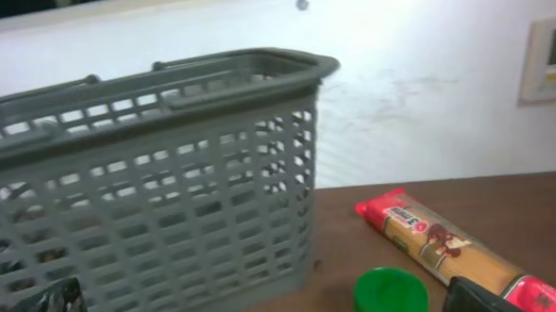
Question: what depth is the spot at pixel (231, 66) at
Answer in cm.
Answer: 55.3

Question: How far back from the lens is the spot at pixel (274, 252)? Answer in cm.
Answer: 39.5

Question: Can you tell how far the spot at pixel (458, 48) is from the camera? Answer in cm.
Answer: 56.4

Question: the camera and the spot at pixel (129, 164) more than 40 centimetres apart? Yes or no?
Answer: No.

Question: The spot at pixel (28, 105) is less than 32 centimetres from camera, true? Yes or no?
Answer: No.

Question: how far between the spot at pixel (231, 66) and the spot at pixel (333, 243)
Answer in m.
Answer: 0.319

